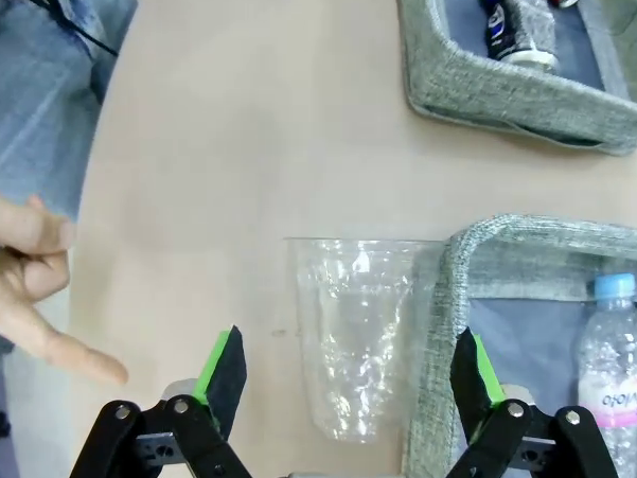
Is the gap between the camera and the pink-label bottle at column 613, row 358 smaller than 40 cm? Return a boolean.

true

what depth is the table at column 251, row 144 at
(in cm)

26.8

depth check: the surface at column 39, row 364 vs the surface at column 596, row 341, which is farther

surface at column 39, row 364

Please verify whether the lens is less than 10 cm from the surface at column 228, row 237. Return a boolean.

false

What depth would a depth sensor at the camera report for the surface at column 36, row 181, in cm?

33.5

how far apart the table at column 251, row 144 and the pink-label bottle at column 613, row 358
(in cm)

29.3

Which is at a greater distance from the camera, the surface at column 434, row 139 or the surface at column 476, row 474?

surface at column 434, row 139

